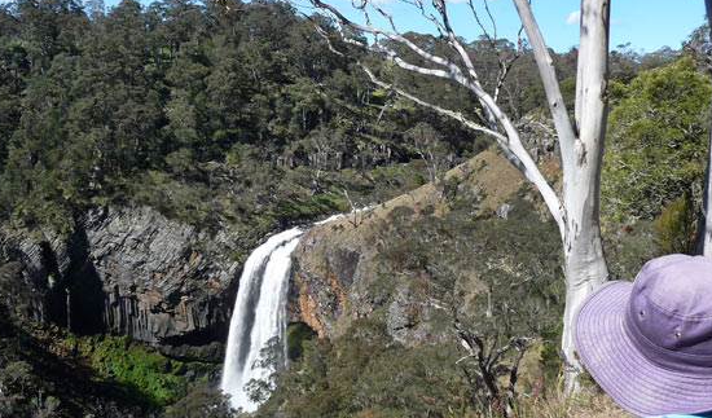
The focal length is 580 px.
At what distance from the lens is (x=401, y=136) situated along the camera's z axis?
43.8 metres

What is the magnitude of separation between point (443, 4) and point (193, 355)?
27494mm

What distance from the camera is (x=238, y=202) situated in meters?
32.7

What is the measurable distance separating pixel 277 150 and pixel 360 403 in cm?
2730

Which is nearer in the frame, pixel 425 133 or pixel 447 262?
pixel 447 262

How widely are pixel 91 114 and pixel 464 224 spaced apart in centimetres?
2539

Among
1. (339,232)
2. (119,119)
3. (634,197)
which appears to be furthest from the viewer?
(119,119)

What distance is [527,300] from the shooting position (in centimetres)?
1472

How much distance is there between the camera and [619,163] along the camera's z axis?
13.0 metres

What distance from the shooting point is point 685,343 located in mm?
1009

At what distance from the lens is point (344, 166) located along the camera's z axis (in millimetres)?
42235

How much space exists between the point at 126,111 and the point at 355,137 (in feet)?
52.4

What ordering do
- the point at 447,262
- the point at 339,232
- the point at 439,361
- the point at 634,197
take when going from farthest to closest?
1. the point at 339,232
2. the point at 447,262
3. the point at 439,361
4. the point at 634,197

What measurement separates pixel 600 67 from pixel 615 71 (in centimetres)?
2909

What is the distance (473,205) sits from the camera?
87.5ft

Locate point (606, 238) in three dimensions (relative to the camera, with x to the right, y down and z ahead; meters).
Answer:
(6.43, 0.77, 14.69)

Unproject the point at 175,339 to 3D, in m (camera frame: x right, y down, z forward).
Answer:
(-9.26, 6.73, 29.82)

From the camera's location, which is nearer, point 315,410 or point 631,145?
point 631,145

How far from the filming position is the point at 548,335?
46.9ft

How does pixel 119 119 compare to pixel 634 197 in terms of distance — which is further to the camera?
pixel 119 119

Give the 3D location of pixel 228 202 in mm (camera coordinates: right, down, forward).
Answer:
(-7113, -341, 32695)

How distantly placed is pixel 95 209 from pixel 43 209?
8.01ft

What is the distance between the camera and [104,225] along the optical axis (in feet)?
99.3
